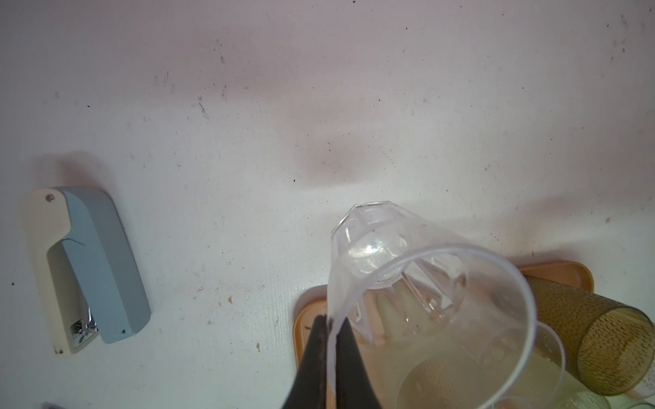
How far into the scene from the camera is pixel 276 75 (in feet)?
0.79

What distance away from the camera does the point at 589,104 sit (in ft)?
0.91

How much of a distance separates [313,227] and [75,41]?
289 mm

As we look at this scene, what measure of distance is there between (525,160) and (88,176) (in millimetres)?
487

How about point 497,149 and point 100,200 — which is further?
point 497,149

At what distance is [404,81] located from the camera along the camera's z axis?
254 millimetres

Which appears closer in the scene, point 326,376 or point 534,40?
point 326,376

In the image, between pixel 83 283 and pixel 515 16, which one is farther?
pixel 515 16

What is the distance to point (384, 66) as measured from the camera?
0.822ft

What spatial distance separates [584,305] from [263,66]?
369 mm

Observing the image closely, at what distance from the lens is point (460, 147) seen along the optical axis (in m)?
0.27

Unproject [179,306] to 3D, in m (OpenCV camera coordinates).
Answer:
(-0.169, 0.112, 0.258)

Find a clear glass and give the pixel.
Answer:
[408,279]

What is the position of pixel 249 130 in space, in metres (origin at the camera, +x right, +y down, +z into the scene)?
(-0.085, -0.071, 0.244)

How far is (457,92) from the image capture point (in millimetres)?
260

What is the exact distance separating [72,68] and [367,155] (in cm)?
30.6

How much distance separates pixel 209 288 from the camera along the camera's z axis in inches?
10.19

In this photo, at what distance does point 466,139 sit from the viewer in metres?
0.27
